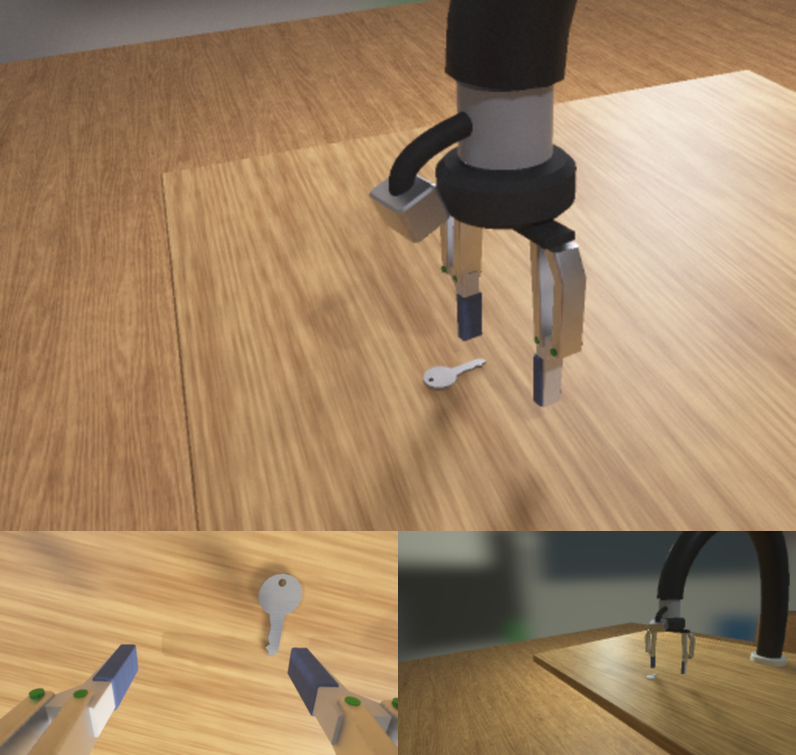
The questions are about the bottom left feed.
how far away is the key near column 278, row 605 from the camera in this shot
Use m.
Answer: 0.134 m.
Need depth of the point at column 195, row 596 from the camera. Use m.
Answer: 0.139 m.
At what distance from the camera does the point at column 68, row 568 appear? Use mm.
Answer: 140 mm.
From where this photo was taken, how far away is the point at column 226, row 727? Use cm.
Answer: 16.8 cm.
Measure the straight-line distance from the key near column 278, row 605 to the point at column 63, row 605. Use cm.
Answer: 12.2 cm.
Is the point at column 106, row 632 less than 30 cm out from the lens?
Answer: Yes.
